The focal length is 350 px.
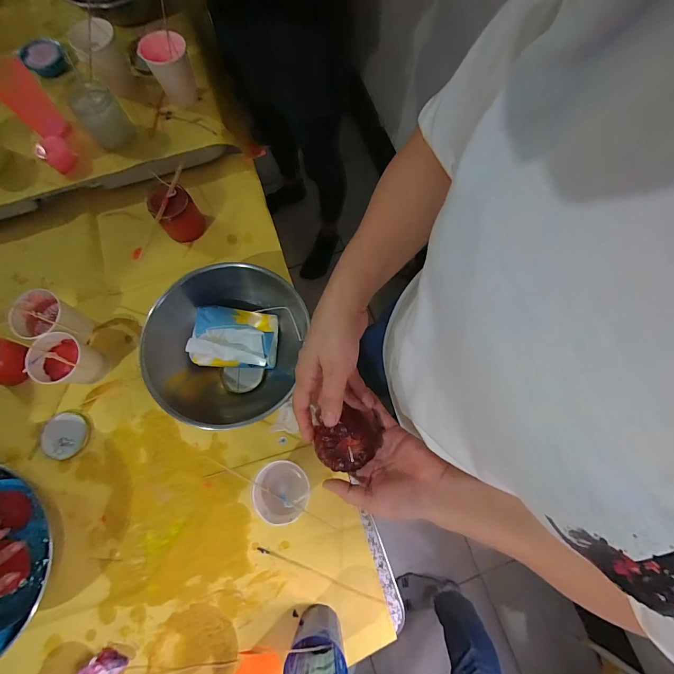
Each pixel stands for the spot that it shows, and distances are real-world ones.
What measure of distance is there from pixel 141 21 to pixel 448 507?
0.897 metres

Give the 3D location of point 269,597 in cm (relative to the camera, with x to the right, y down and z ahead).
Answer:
(-9.3, 35.9, 48.2)

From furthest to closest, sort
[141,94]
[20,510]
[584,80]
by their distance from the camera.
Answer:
[141,94], [20,510], [584,80]

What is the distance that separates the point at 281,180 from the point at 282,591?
4.025 ft

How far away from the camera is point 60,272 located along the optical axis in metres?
0.590

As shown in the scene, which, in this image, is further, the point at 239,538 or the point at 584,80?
the point at 239,538

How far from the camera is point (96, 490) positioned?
0.512 meters

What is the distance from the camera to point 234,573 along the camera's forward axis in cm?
49.2

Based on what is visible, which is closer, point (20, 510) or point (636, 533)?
point (636, 533)

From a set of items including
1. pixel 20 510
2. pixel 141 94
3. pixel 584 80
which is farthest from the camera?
pixel 141 94

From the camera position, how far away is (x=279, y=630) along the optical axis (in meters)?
0.470

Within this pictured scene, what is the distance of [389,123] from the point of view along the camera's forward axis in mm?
1273

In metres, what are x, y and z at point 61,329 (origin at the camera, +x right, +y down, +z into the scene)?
(-0.387, -0.011, 0.492)

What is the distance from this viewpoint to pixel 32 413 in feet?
1.751

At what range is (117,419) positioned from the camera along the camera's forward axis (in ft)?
1.782

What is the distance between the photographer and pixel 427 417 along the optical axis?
320mm

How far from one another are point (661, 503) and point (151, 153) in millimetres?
754

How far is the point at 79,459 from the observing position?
1.717 ft

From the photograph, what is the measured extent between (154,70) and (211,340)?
444 millimetres

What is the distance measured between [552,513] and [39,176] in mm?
812

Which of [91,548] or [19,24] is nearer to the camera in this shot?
[91,548]

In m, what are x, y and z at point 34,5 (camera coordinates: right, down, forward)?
(-0.586, -0.643, 0.677)

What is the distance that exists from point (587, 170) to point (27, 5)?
1.031 metres
